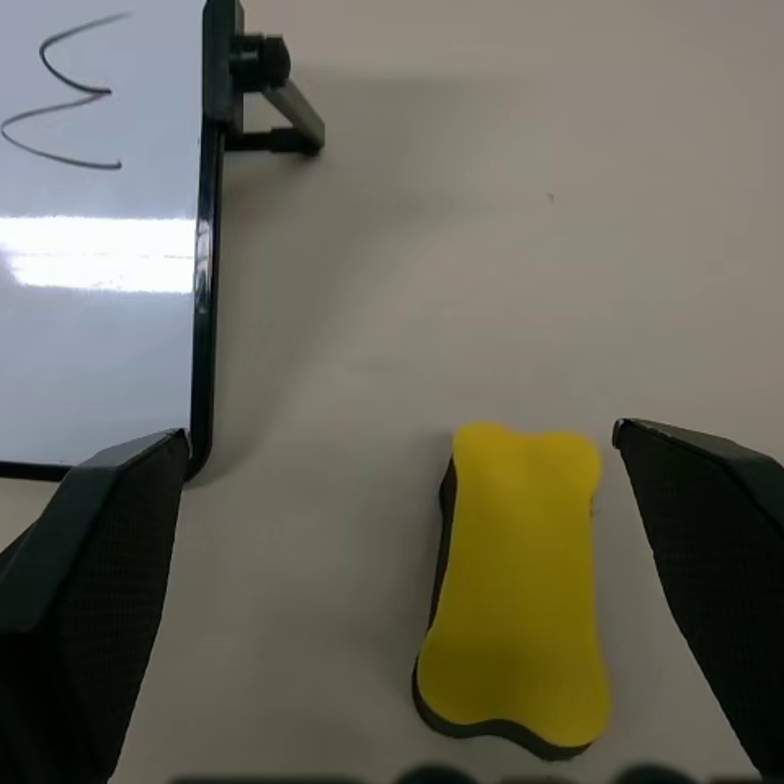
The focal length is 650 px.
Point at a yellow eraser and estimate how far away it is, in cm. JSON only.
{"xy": [510, 668], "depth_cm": 13.5}
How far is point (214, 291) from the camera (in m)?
0.169
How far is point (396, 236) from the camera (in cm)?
19.8
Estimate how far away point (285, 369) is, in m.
0.185
